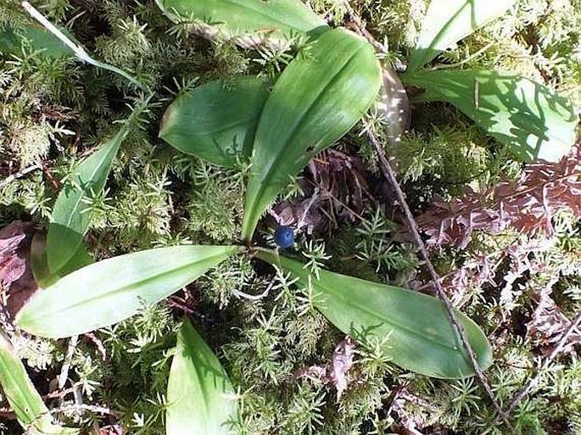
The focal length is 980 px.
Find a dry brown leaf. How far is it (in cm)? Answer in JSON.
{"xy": [510, 203], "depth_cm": 61.4}
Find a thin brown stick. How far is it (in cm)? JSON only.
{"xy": [430, 268], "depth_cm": 60.5}
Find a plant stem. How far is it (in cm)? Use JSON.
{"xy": [545, 363], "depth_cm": 63.6}
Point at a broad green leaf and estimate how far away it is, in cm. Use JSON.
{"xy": [393, 321], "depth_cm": 60.4}
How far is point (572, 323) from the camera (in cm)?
63.4
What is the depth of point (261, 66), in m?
0.639
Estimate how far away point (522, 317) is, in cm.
66.7
